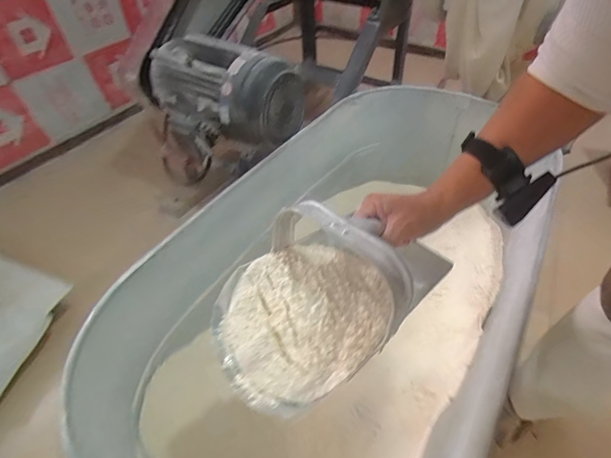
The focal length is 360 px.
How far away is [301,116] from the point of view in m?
1.110

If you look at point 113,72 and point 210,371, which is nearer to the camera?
point 210,371

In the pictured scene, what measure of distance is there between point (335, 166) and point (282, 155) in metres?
0.251

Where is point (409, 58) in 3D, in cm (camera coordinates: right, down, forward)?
(43.4, -70.7, 146.4)

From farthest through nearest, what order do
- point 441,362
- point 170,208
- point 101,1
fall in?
point 101,1 > point 170,208 > point 441,362

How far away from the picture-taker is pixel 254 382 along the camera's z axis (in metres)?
0.363

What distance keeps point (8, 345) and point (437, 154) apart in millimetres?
1187

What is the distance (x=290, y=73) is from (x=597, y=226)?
1201 millimetres

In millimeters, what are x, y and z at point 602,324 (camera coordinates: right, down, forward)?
(449, 145, 504)

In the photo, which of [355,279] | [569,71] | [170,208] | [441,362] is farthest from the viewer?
[170,208]

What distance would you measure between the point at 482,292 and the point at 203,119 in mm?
877

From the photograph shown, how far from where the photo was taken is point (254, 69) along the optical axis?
37.38 inches

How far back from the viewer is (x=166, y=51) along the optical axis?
104.5 centimetres

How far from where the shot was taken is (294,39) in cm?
254.4

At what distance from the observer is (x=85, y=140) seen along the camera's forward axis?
164.2 cm

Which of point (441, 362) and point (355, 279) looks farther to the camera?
point (441, 362)

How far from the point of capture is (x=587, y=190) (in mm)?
1340

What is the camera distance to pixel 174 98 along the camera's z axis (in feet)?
3.623

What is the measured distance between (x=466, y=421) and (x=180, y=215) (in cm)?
103.6

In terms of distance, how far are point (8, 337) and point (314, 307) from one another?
2.876ft

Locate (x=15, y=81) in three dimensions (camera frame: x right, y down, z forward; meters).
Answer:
(-1.053, -0.542, 1.454)

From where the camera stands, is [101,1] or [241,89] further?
[101,1]

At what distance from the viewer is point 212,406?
0.712 m
